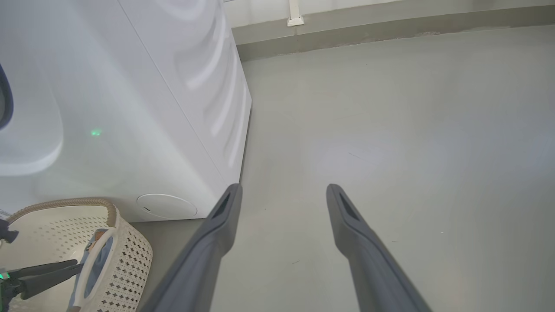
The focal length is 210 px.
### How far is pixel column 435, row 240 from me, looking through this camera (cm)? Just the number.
34.1

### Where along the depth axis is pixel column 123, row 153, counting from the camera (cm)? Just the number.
27.9

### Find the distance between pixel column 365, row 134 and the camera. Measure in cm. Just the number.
52.9

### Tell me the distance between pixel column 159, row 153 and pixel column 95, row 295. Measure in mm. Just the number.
218

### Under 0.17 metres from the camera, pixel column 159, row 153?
no

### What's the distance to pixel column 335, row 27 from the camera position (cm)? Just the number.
83.7

